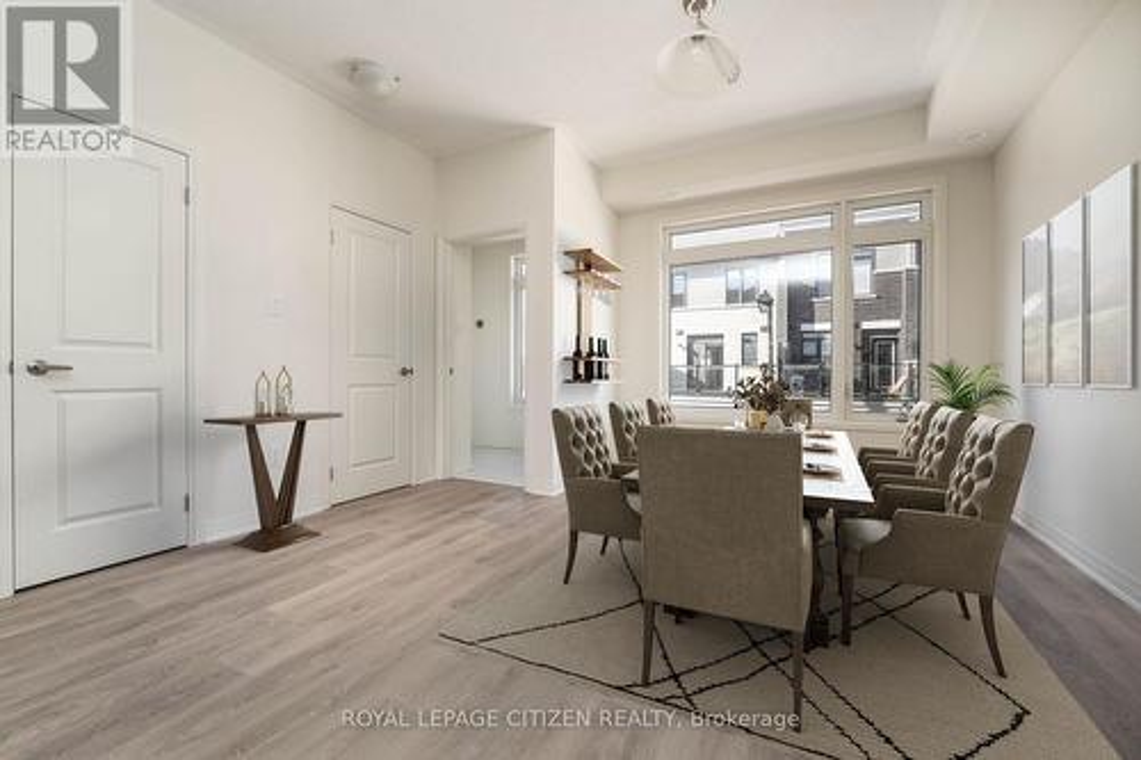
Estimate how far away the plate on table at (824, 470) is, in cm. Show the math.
Opposite edges: (803, 467), (840, 472)
Actual size ≈ 15.4 cm
Apparent size = √((840 − 803)² + (472 − 467)²) = 37 px
Focal length ≈ 520 px
Depth = focal length × actual size ÷ apparent size = 520 × 15.4 ÷ 37 = 216.4 cm
